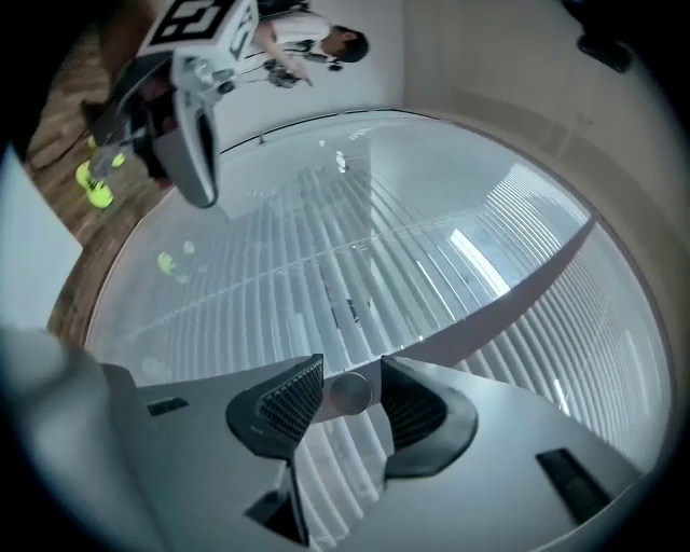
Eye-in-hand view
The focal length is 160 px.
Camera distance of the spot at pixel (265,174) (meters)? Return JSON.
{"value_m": 0.424}

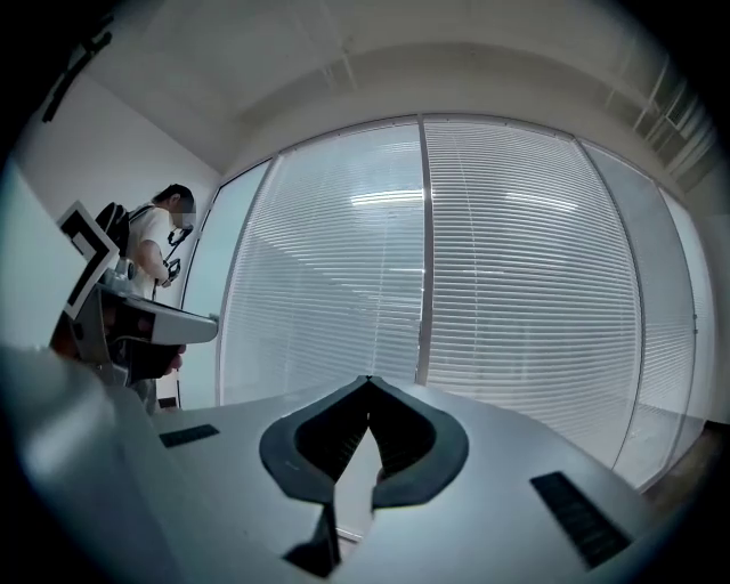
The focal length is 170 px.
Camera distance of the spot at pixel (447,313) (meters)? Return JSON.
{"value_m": 0.515}

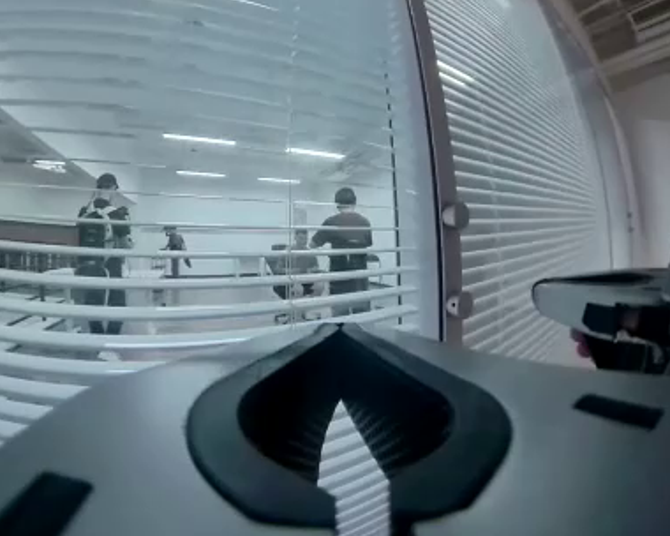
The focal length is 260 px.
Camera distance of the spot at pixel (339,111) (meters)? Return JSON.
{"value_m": 0.238}

